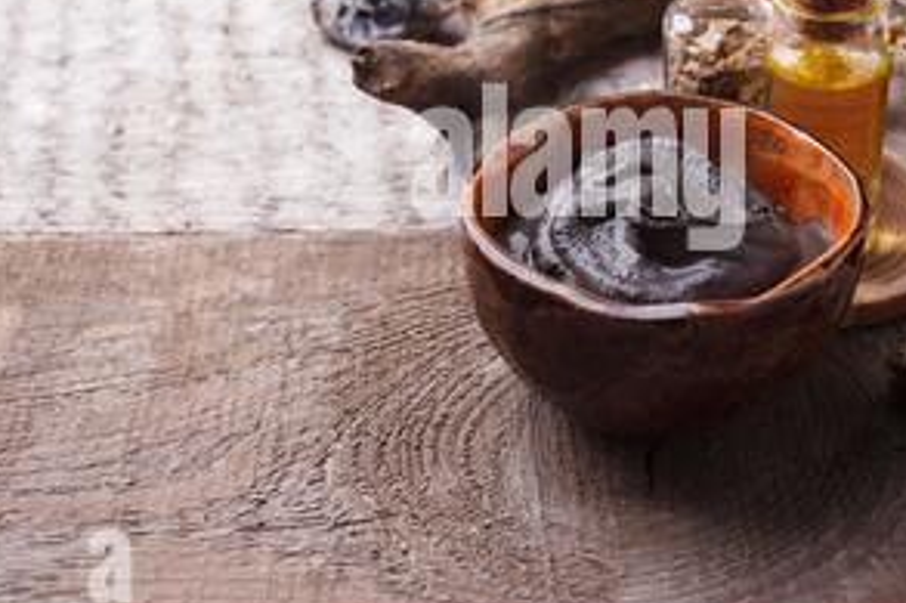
> The bottle of yellow oil @ (833, 60) to the brown rim of bowl @ (660, 307), how far? Round it.
around 5in
> Grasp planning: width of the clay bowl @ (669, 335)? Round it.
around 4in
> the depth at the piece of bark @ (524, 41)? Round it.
around 36in
> What is the true length of the brown rim of bowl @ (660, 307), not its size in pixels? Round it.
around 4in
